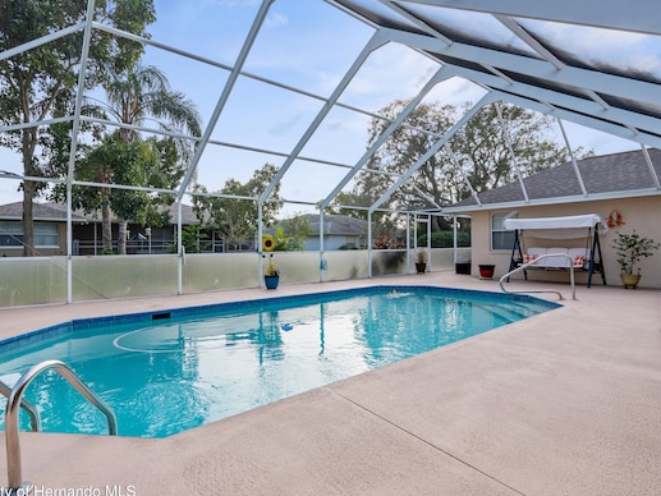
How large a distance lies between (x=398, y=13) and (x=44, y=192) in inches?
450

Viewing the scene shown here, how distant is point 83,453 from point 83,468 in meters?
0.20

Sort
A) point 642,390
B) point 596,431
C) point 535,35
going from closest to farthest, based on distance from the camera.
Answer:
point 596,431, point 642,390, point 535,35

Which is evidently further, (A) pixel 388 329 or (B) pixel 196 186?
(B) pixel 196 186

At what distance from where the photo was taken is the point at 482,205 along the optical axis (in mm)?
13557

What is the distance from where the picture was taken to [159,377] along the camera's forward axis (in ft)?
15.6

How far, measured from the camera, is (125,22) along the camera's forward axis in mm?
10621

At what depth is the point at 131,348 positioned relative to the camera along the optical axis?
5.81 metres

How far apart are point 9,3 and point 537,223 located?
49.0 feet

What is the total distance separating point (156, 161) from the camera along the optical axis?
1286cm

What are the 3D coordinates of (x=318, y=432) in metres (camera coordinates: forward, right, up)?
(2.55, -0.08, -1.19)

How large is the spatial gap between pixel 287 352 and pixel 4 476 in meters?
4.05

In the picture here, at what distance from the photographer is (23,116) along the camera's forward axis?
1076 centimetres

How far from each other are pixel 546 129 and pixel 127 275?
18.2 metres

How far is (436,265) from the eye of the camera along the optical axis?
1632 cm

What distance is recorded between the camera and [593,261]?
1125 cm

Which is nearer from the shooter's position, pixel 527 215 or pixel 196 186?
pixel 527 215

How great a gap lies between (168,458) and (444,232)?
20000mm

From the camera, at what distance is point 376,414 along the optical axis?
9.29 feet

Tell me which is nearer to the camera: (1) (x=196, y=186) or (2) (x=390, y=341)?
(2) (x=390, y=341)

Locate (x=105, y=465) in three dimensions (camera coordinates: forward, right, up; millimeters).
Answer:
(2116, -1236, -1193)

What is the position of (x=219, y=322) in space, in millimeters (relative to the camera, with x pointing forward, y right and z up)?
(7556, -2169, -1447)

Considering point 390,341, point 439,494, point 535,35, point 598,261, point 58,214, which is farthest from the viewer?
point 58,214
